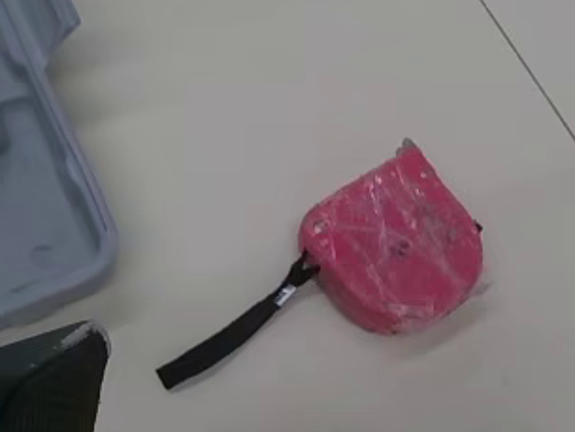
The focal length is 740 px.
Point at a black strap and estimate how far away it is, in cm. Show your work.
Position in the image: (215, 349)
Edges: (165, 385), (316, 266)
Apparent size = sqrt((316 - 165)^2 + (385 - 266)^2) = 192 px
Physical size: about 6.5 cm
Depth = focal length * physical size / apparent size = 740 * 6.5 / 192 = 25.1 cm
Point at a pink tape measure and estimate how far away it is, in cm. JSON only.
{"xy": [391, 246], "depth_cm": 25.5}
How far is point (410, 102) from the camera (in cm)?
29.5
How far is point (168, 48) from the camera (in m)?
0.281
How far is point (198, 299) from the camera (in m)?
0.249
